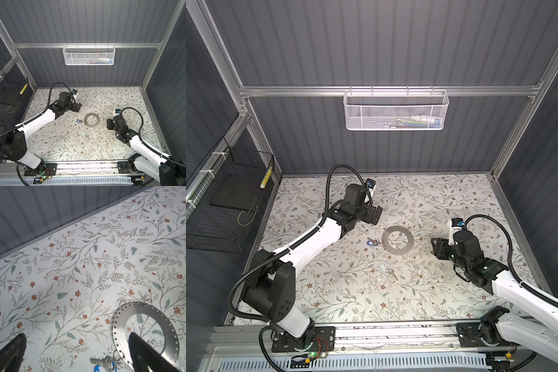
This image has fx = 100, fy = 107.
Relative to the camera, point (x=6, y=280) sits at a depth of 293 millimeters.
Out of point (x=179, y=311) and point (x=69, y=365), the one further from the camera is point (x=179, y=311).
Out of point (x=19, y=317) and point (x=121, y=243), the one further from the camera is point (x=121, y=243).
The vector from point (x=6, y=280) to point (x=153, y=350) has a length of 383 millimeters.
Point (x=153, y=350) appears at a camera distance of 79 millimeters.
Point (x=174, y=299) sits 297 millimeters from the camera.
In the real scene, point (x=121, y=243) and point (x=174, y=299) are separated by 201 millimeters, point to point.
